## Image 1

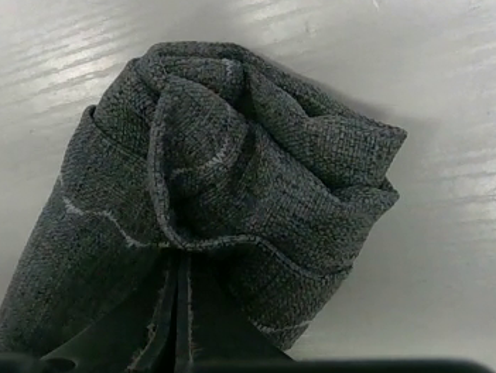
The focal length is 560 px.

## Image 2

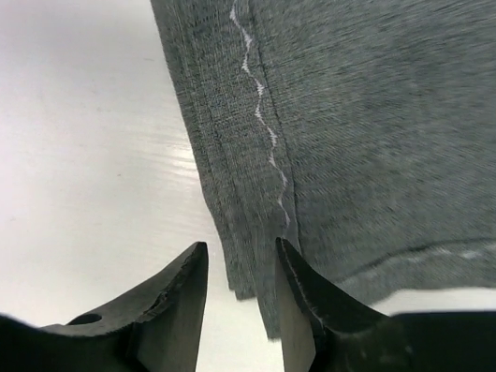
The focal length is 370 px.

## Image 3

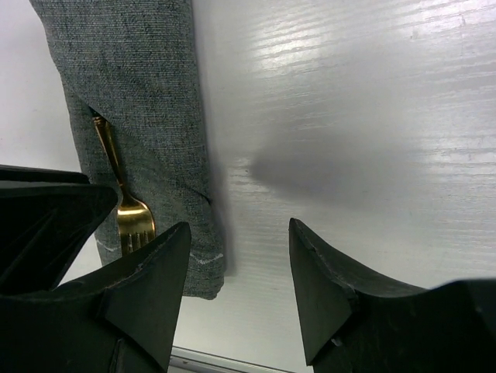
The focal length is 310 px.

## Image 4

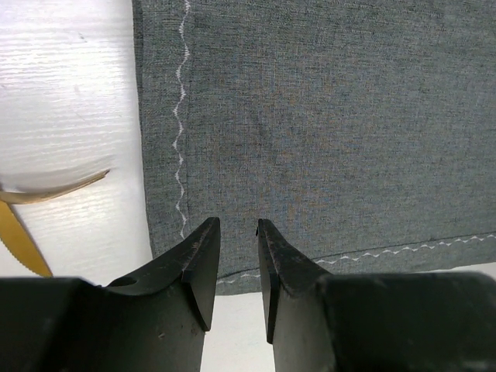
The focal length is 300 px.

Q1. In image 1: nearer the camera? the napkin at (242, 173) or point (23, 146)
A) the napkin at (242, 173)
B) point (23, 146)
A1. A) the napkin at (242, 173)

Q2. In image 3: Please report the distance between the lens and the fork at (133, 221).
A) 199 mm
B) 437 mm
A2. A) 199 mm

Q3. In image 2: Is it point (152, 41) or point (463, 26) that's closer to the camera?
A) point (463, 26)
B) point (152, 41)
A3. A) point (463, 26)

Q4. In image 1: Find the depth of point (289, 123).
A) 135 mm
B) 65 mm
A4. A) 135 mm

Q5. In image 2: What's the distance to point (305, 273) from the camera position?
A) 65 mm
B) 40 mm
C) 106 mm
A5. C) 106 mm

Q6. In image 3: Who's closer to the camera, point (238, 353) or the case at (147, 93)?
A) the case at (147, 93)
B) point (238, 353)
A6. A) the case at (147, 93)

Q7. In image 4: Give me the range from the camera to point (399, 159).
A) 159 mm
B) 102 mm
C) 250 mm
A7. C) 250 mm

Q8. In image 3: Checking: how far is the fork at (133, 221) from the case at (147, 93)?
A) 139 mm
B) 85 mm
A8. B) 85 mm

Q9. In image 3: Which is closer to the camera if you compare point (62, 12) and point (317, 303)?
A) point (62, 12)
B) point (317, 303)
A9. B) point (317, 303)

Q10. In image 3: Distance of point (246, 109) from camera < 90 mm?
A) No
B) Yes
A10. A) No

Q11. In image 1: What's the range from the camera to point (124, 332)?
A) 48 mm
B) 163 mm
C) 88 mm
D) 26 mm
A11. C) 88 mm

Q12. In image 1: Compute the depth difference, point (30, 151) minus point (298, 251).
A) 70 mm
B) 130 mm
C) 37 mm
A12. C) 37 mm

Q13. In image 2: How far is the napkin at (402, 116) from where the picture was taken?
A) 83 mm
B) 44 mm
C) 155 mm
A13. C) 155 mm

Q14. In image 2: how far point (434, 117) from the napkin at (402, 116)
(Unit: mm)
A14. 13 mm

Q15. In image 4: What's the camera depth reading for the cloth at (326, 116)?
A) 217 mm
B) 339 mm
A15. A) 217 mm

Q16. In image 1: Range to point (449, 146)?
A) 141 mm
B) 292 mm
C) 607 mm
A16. A) 141 mm

